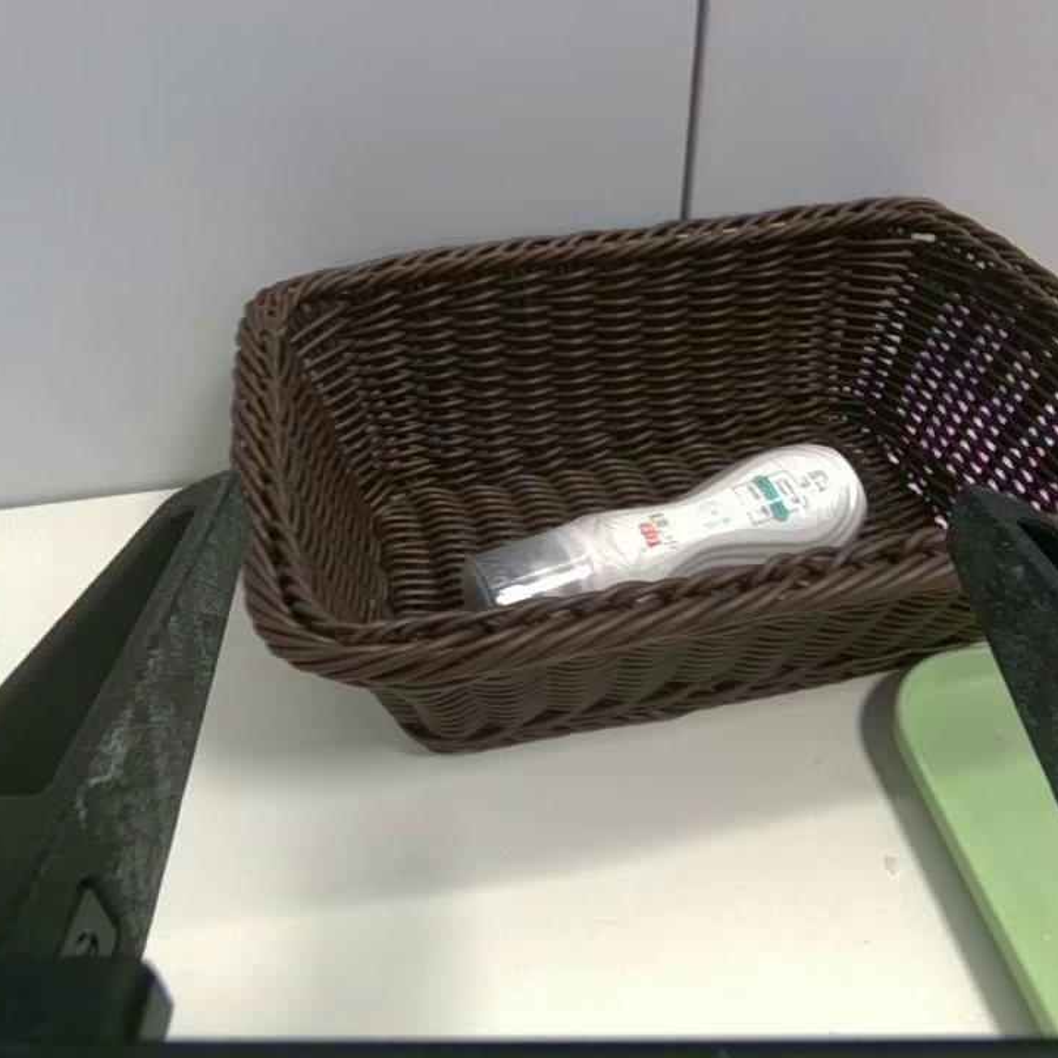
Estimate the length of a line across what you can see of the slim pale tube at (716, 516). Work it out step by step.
True size ≈ 15.2 cm
Edges: (465, 569), (864, 486)
Apparent size = √((864 − 465)² + (569 − 486)²) = 408 px
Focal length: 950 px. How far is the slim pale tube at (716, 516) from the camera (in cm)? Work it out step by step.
Distance = focal length × true size / apparent size = 950 × 15.2 / 408 = 35.4 cm
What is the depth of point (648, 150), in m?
0.37
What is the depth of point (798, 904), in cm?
28.8
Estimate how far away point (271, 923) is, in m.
0.29
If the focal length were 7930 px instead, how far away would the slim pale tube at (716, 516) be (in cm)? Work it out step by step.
Distance = focal length × true size / apparent size = 7930 × 15.2 / 408 = 295.4 cm
